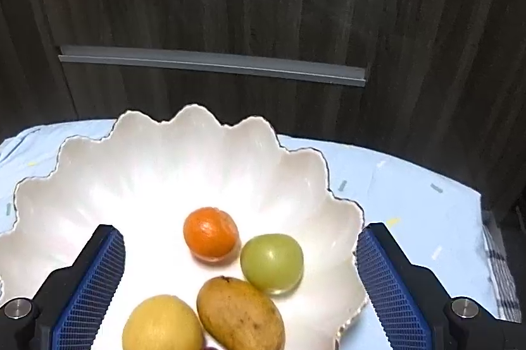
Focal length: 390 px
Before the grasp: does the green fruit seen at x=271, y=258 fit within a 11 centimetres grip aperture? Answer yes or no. Yes
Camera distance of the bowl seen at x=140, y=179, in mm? 358 millimetres
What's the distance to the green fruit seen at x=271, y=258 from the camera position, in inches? 10.5 inches
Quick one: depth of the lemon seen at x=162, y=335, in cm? 21.8 centimetres
